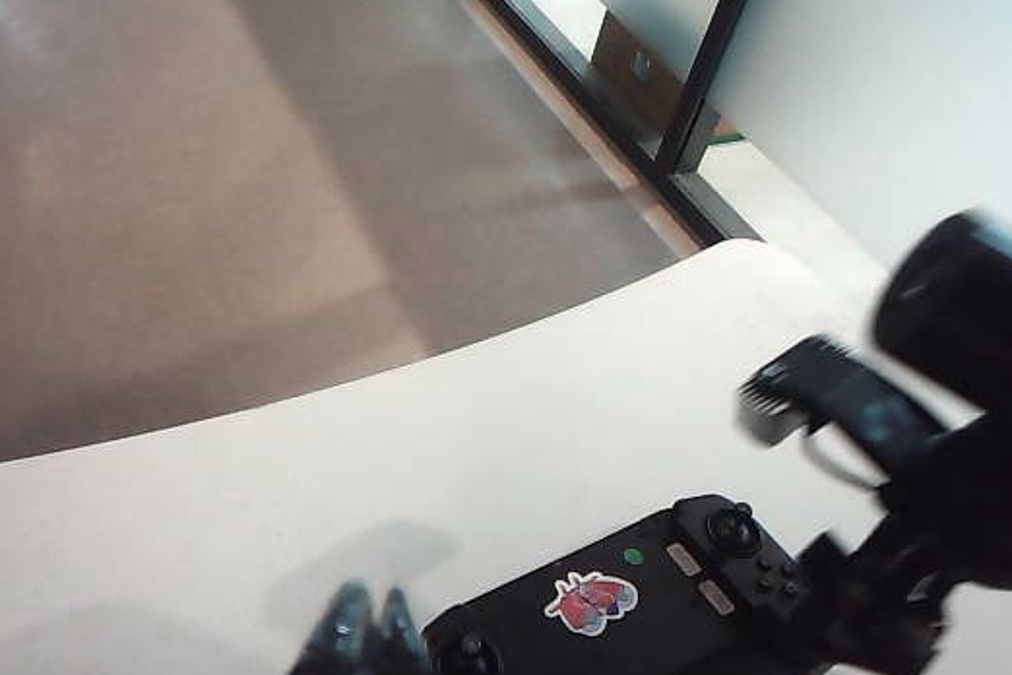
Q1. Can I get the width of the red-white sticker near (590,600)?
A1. 37 mm

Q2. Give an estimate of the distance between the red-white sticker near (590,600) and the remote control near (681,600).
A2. 49 mm

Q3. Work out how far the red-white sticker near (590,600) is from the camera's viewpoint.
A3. 456 mm

